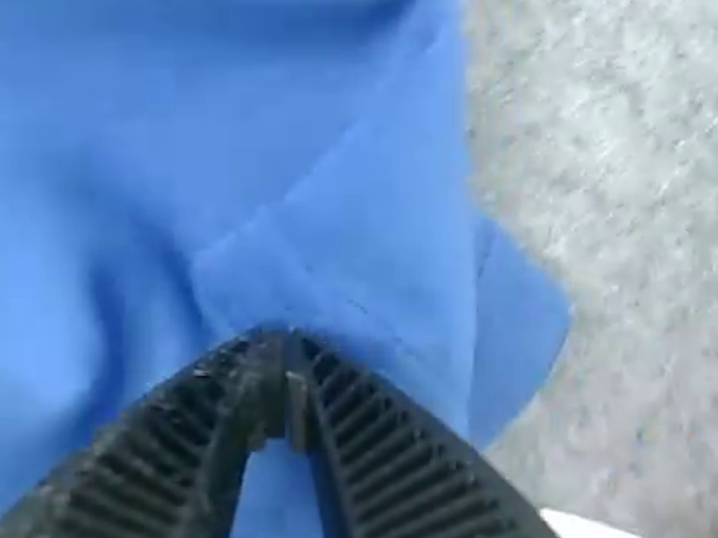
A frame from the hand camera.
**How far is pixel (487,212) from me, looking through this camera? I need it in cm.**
15.7 centimeters

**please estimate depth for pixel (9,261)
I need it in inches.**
5.5 inches

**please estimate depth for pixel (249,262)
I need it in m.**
0.144 meters

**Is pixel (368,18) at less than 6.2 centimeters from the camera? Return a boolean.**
false

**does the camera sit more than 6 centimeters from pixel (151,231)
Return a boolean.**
true

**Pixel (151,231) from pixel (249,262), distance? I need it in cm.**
1.9 centimeters

